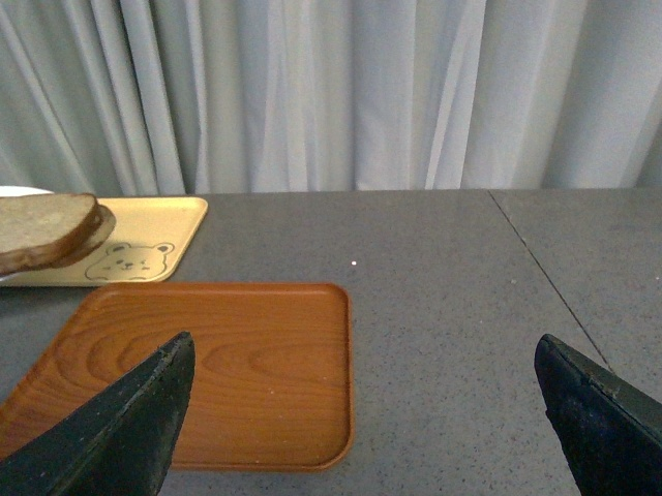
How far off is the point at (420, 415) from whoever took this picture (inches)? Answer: Around 13.8in.
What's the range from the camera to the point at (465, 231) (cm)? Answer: Around 60.8cm.
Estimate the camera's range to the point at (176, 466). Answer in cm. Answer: Around 31.4cm.
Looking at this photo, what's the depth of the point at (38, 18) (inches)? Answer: Around 23.2in.
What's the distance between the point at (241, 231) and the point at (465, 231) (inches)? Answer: Around 13.1in.
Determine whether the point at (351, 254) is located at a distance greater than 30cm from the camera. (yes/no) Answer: Yes.
